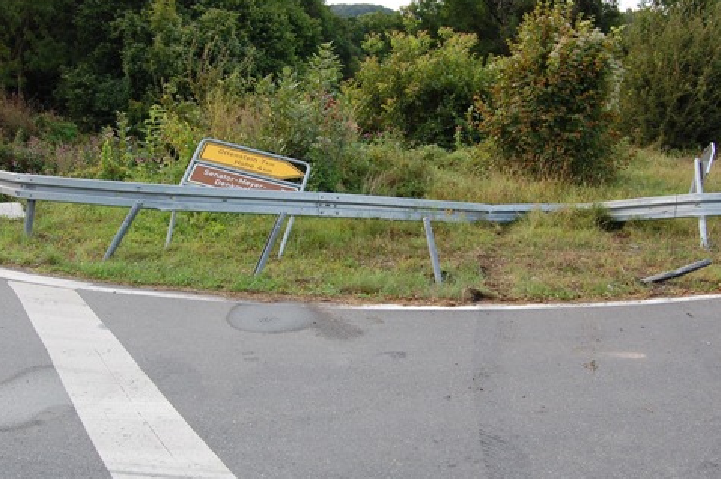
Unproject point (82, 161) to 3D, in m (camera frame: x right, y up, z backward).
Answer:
(-5.78, 1.60, -14.57)

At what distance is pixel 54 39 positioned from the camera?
3086 cm

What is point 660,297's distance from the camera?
670 cm

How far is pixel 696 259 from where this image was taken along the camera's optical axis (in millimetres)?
8130

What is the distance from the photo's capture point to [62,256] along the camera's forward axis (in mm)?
7774

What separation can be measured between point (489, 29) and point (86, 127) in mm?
25115

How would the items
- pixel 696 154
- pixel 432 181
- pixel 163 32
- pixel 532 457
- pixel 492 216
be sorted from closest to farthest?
pixel 532 457 → pixel 492 216 → pixel 432 181 → pixel 696 154 → pixel 163 32

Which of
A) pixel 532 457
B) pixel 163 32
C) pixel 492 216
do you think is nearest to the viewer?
pixel 532 457

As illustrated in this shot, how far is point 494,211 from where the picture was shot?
31.6ft

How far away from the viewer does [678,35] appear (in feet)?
63.3

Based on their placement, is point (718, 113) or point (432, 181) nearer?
point (432, 181)

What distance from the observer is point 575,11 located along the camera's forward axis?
40228mm

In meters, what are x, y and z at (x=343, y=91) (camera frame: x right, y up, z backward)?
(-0.41, 3.70, -17.55)

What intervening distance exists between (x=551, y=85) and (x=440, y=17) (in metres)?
32.0

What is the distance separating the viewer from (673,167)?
15983 mm

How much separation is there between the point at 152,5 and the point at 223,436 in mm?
27292

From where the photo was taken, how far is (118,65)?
30.5 m

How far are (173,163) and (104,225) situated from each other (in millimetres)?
2067

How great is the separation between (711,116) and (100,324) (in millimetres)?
18990

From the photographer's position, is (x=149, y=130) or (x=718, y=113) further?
(x=718, y=113)

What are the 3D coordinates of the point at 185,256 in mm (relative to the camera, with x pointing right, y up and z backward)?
(-1988, -200, -7929)

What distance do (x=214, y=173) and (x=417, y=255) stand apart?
2.84 meters

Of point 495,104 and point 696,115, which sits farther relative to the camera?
point 696,115
